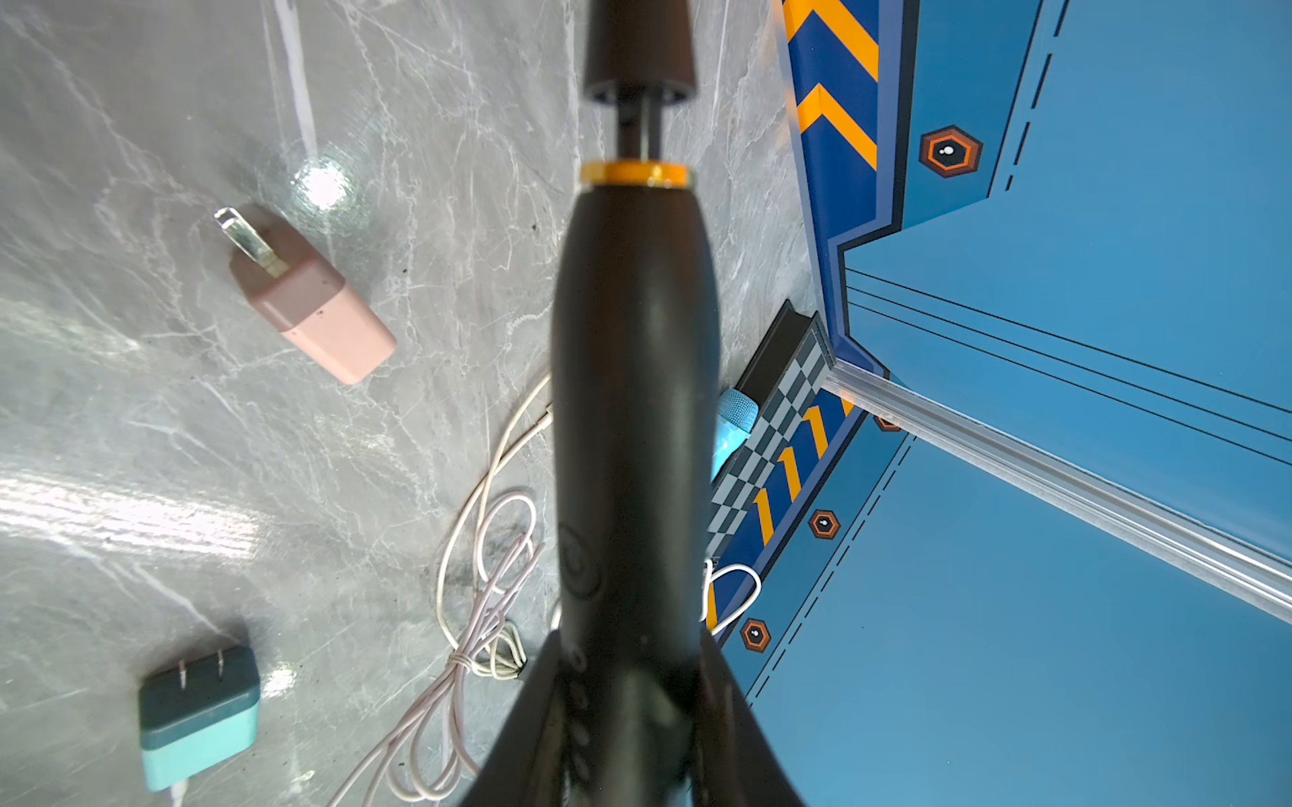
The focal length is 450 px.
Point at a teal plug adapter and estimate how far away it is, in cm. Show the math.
Location: (199, 704)
Opposite edges: (184, 664), (212, 765)
Span in pixels = sqrt((212 - 184)**2 + (765 - 664)**2) = 105 px
True span ~ 5.0 cm
Distance = focal length * true span / span in pixels = 450 * 5.0 / 105 = 21.4 cm
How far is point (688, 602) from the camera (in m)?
0.067
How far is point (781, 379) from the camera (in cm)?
50.6
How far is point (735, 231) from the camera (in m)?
0.387
